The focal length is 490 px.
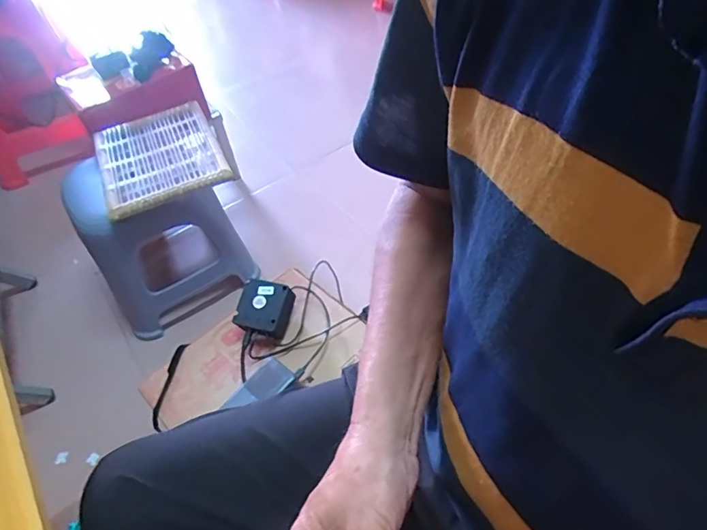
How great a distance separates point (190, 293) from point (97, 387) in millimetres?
295

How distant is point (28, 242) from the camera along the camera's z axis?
55.76 inches

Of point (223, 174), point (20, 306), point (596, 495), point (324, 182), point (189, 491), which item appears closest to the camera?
point (596, 495)

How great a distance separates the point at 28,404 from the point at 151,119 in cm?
62.6

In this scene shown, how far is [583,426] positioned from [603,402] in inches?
0.77

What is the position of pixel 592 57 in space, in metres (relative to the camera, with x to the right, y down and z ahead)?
(0.089, -0.077, 0.182)

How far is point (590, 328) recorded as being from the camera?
8.59 inches

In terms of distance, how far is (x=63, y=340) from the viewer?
109.0cm

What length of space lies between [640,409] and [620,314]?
0.043 meters

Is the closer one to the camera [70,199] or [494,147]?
[494,147]

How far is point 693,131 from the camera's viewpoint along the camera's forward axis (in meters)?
0.157

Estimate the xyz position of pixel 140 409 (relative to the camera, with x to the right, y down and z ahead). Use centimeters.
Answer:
(-49.9, 33.8, 114.6)

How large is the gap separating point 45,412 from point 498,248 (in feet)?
3.532

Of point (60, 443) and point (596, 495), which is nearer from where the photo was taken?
point (596, 495)

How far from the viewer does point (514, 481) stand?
0.280 metres

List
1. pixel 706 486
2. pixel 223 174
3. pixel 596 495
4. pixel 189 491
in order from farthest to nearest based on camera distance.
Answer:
pixel 223 174 → pixel 189 491 → pixel 596 495 → pixel 706 486

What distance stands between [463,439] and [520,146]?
196 mm

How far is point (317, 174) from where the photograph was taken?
4.617ft

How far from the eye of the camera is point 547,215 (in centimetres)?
21.9

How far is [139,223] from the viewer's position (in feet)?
3.052

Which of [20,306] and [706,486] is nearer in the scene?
[706,486]

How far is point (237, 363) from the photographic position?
2.444 feet

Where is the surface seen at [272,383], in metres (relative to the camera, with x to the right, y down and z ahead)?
(-0.108, 0.159, 0.655)
